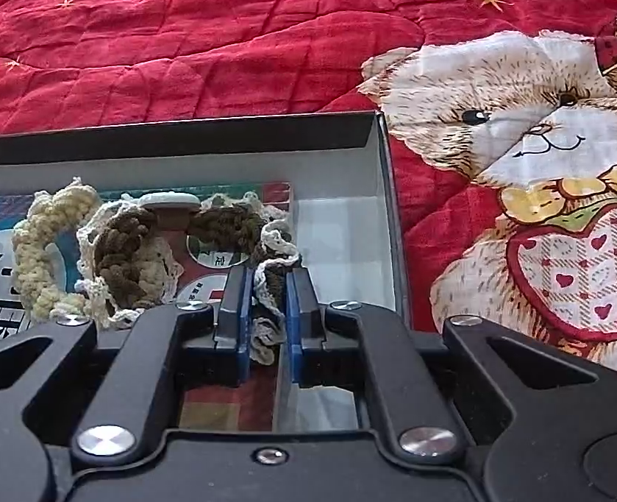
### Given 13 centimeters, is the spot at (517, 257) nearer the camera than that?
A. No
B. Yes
A

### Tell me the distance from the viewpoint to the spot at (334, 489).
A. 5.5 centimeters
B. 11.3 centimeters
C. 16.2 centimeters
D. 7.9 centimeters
A

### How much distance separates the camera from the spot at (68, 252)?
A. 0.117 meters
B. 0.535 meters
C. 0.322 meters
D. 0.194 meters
D

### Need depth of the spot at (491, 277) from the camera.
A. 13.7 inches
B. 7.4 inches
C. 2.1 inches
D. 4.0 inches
B

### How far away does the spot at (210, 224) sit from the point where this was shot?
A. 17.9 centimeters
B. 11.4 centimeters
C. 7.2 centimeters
A

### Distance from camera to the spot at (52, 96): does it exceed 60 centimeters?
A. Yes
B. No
B

